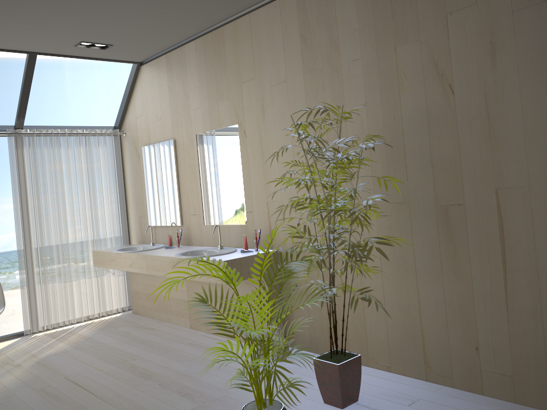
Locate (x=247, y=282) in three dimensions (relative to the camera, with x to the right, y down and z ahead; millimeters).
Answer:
(-212, 634, 4347)

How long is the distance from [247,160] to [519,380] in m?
2.55

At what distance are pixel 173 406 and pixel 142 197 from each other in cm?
301

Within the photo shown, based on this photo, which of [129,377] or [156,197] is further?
[156,197]

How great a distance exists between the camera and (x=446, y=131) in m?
3.03

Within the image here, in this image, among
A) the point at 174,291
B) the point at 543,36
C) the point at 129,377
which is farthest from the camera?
the point at 174,291

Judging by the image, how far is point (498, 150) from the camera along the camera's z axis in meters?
2.82

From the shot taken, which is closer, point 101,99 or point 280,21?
point 280,21

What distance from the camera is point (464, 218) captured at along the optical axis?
9.87 ft

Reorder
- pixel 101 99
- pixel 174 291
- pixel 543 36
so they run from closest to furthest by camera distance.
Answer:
pixel 543 36
pixel 174 291
pixel 101 99

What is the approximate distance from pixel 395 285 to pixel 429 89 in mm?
1259

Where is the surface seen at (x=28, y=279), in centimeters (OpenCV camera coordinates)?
(-249, 76, 537)

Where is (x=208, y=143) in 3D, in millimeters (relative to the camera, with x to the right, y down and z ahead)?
(-600, -573, 4827)

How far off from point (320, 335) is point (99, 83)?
13.6 metres

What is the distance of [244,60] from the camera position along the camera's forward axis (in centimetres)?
433

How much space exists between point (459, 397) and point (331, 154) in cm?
156

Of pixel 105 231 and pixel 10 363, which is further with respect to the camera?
pixel 105 231

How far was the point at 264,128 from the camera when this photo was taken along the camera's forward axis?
4.22 meters

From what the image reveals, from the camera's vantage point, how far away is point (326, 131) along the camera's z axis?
273cm

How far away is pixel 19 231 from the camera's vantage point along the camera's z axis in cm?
529

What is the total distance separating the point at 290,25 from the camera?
12.8ft

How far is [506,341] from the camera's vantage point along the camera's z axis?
290 cm

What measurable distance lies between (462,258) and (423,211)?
1.16ft
